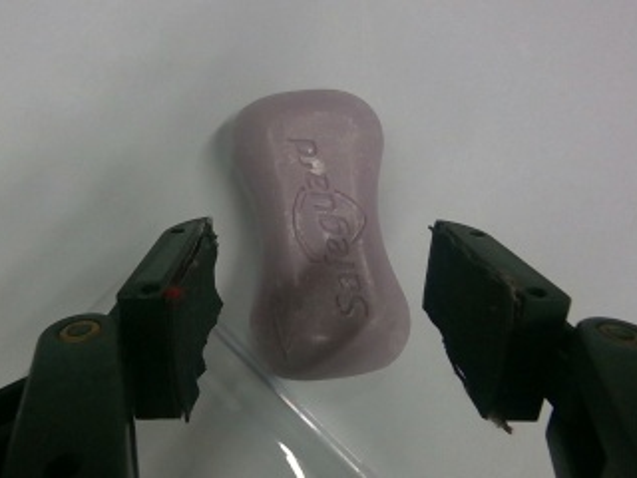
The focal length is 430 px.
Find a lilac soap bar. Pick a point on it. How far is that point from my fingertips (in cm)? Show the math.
Where the fingertips would meet: at (319, 268), depth ≈ 11.4 cm
Lilac soap bar: at (331, 307), depth ≈ 12.6 cm
Forward = object depth - fingertip depth = 12.6 - 11.4 = 1.2 cm
Right of the fingertips ≈ 0.5 cm
Down from the fingertips ≈ 1.2 cm
Total distance = sqrt(forward^2 + right^2 + down^2) = sqrt(1.2^2 + 0.5^2 + 1.2^2) = 1.8 cm
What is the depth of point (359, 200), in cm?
13.2
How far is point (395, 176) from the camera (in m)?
0.164
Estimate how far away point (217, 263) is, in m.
0.156
